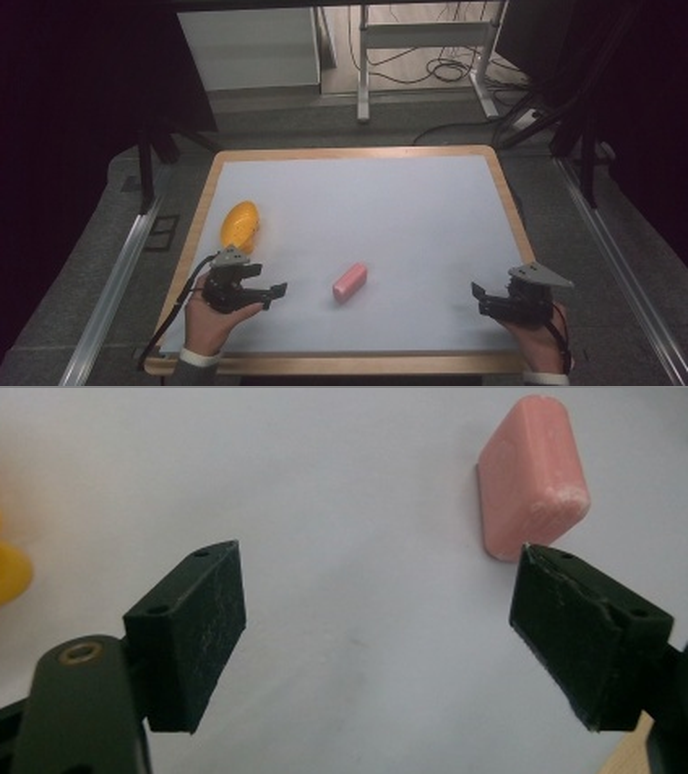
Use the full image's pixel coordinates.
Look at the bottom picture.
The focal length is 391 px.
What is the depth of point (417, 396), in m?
0.268
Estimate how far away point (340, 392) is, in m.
0.255
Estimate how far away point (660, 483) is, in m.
0.278
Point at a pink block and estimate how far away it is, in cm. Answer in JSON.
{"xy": [532, 473], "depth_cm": 18.2}
